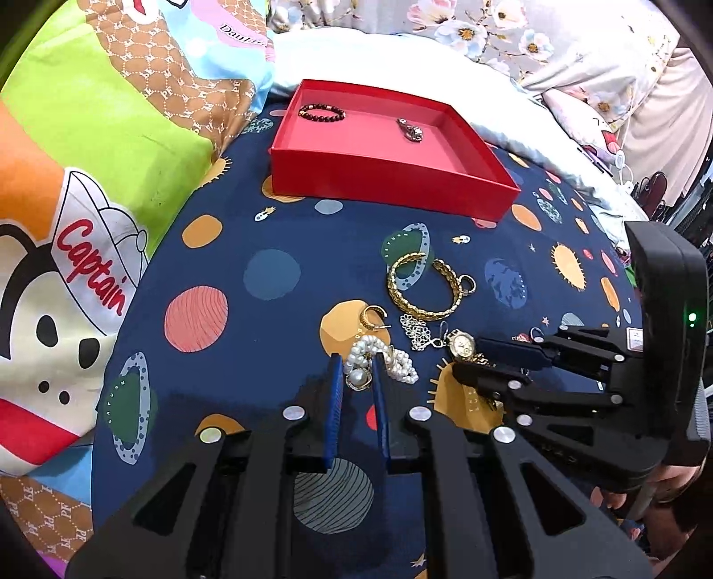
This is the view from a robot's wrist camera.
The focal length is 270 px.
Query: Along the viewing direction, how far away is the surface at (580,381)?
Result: 7.4 inches
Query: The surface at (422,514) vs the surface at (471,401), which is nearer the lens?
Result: The surface at (422,514)
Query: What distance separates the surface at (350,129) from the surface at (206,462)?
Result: 15.0 inches
